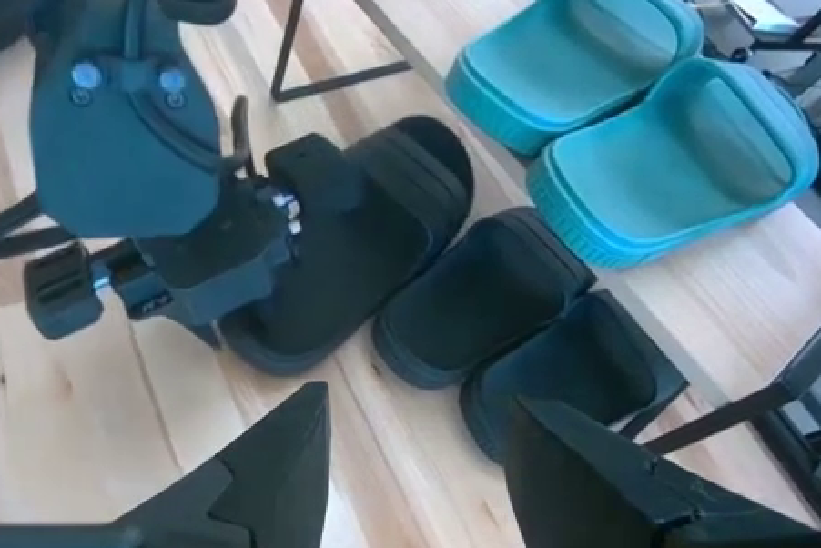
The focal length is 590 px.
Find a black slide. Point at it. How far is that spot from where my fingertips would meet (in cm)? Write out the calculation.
Where the fingertips would meet: at (419, 402), depth ≈ 10.9 cm
Black slide: at (501, 283), depth ≈ 45.2 cm
Forward = object depth − fingertip depth = 45.2 − 10.9 = 34.3 cm
Right of the fingertips ≈ 9.6 cm
Down from the fingertips ≈ -3.3 cm
Total distance = √(forward² + right² + down²) = √(34.3² + 9.6² + (-3.3)²) = 35.8 cm
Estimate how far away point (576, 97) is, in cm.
34.0
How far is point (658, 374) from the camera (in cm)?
44.1
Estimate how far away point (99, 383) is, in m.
0.36
